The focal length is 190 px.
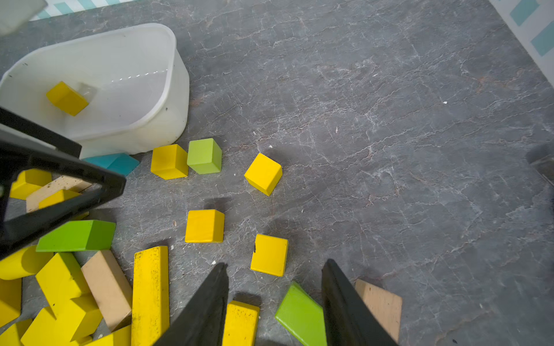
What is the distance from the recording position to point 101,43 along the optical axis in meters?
0.279

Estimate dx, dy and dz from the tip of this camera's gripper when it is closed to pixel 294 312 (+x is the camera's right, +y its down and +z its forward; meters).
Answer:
(0.018, 0.063, 0.068)

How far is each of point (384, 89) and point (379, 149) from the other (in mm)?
87

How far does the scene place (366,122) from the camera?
0.250 meters

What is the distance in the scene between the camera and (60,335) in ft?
0.608

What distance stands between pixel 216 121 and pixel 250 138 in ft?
0.187

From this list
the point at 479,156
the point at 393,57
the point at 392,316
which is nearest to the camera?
the point at 392,316

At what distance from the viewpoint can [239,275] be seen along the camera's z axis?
0.205 meters

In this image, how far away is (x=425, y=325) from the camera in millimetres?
172

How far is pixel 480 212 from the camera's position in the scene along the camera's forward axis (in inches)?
7.83

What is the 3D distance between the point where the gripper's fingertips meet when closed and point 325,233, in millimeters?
128

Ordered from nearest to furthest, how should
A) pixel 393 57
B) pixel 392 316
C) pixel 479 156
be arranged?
pixel 392 316 → pixel 479 156 → pixel 393 57

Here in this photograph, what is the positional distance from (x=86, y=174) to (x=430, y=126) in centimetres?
35.1

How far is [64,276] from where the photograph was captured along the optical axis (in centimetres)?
20.9

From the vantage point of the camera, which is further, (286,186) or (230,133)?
(230,133)

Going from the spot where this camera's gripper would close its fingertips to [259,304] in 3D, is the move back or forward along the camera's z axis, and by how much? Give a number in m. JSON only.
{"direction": "forward", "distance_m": 0.098}

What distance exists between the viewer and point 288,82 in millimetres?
288

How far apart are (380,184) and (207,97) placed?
0.261 metres

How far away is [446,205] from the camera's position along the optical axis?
0.671ft

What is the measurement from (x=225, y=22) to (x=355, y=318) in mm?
429

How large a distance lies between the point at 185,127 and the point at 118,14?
1.127 feet

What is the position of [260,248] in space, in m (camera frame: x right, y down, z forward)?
(-0.011, 0.071, 0.183)

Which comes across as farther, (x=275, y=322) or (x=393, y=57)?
(x=393, y=57)

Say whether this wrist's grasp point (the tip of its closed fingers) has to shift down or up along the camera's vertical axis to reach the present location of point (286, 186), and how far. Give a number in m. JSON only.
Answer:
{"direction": "up", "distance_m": 0.030}

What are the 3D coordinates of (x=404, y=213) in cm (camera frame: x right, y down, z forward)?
(14.1, 4.6, 20.7)

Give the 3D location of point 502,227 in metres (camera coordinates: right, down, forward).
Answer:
(0.228, 0.056, 0.192)

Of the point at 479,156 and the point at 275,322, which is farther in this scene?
the point at 479,156
